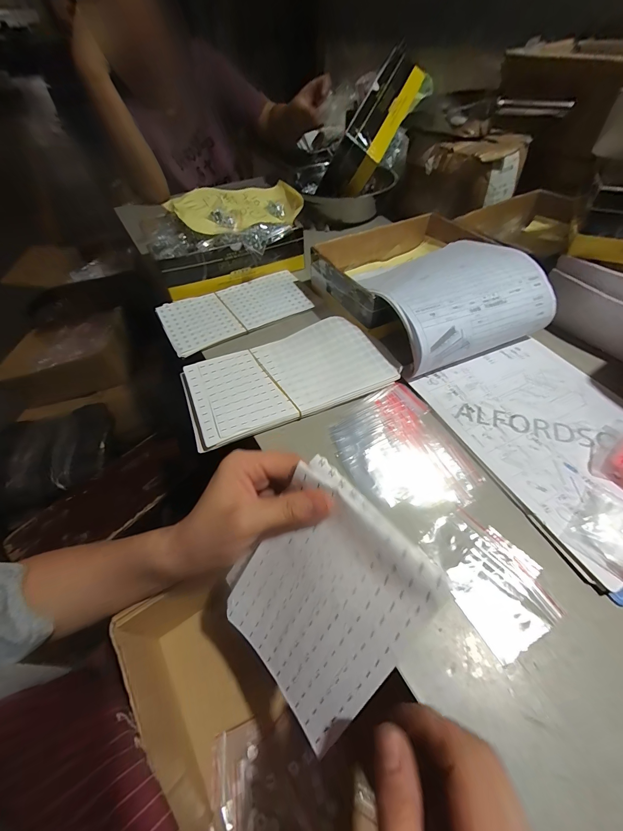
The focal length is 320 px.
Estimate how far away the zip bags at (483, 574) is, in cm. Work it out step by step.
Edges: (444, 510), (538, 639)
True span ≈ 13.6 cm
Span in the image = √((538 - 444)² + (639 - 510)²) = 160 px
Distance from the camera = focal length · true span / span in the image = 320 · 13.6 / 160 = 27.2 cm
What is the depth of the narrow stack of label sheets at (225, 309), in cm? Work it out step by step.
Edges: (164, 332), (296, 280)
True span ≈ 22.7 cm
Span in the image = √((296 - 164)² + (332 - 280)²) = 142 px
Distance from the camera = focal length · true span / span in the image = 320 · 22.7 / 142 = 51.2 cm
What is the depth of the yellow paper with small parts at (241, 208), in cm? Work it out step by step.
Edges: (166, 210), (303, 198)
True span ≈ 24.1 cm
Span in the image = √((303 - 166)² + (210 - 198)²) = 138 px
Distance from the camera = focal length · true span / span in the image = 320 · 24.1 / 138 = 55.9 cm
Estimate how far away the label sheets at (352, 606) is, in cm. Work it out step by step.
Edges: (440, 568), (304, 734)
True span ≈ 16.1 cm
Span in the image = √((440 - 304)² + (734 - 568)²) = 215 px
Distance from the camera = focal length · true span / span in the image = 320 · 16.1 / 215 = 24.0 cm
